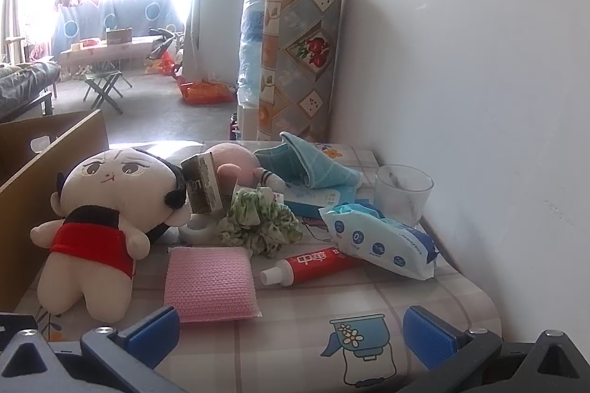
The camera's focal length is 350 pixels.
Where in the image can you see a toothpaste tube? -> (x=311, y=264)
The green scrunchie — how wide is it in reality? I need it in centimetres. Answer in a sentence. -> Measured across, the green scrunchie comes to 8.2 centimetres.
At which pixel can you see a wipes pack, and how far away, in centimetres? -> (x=377, y=236), 35.4 centimetres
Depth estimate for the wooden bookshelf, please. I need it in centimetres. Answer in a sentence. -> I can't tell, because I don't see any wooden bookshelf.
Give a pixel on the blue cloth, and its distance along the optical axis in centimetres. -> (x=309, y=166), 45.3 centimetres
